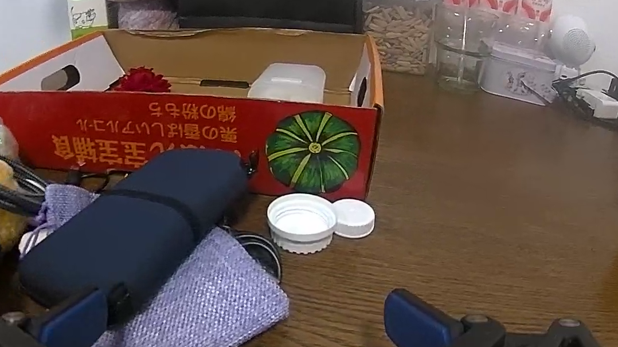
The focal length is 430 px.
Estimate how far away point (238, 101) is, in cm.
26.1
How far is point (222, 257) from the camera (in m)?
0.211
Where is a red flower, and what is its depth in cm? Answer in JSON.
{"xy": [143, 79], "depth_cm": 43.9}
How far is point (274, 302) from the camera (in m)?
0.193
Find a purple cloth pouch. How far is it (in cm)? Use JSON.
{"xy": [189, 322], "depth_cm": 18.3}
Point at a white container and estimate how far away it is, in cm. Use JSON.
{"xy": [286, 81], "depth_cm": 37.3}
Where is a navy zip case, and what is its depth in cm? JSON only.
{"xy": [143, 230], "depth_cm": 19.7}
